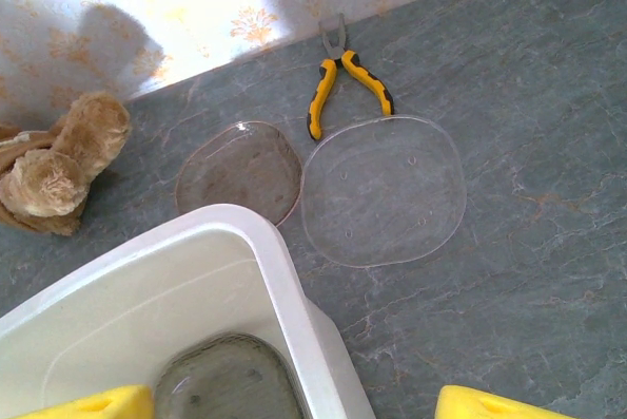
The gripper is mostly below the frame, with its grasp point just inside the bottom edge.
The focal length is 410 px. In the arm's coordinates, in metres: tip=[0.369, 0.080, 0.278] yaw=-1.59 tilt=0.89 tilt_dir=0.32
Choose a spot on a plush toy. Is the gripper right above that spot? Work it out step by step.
Plush toy: pixel (28, 178)
Spot straight below the gripper: (423, 409)
Gap right in the image: about -0.324 m
Gap up in the image: about 0.203 m
Image right, in the arm's axes = (cos(yaw), sin(yaw)) = (cos(-1.59), sin(-1.59)) = (-0.019, -1.000)
Image up, in the arm's axes = (-sin(yaw), cos(yaw)) = (1.000, -0.019)
Move = gap right * image right + gap up * image up = -0.324 * (-0.019, -1.000) + 0.203 * (1.000, -0.019) = (0.209, 0.320) m
Target = tip + move = (0.369, 0.080) + (0.209, 0.320) = (0.578, 0.400) m
Distance to move = sqrt(0.209^2 + 0.320^2) = 0.382 m
Lined up (within 0.02 m)? 0.382 >= 0.02, so no
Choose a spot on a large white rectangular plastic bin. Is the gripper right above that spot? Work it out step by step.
Large white rectangular plastic bin: pixel (211, 273)
Spot straight below the gripper: (423, 409)
Gap right in the image: about -0.116 m
Gap up in the image: about 0.086 m
Image right, in the arm's axes = (cos(yaw), sin(yaw)) = (cos(-1.59), sin(-1.59)) = (-0.019, -1.000)
Image up, in the arm's axes = (-sin(yaw), cos(yaw)) = (1.000, -0.019)
Move = gap right * image right + gap up * image up = -0.116 * (-0.019, -1.000) + 0.086 * (1.000, -0.019) = (0.088, 0.114) m
Target = tip + move = (0.369, 0.080) + (0.088, 0.114) = (0.457, 0.194) m
Distance to move = sqrt(0.088^2 + 0.114^2) = 0.144 m
Lined up (within 0.02 m)? 0.144 >= 0.02, so no
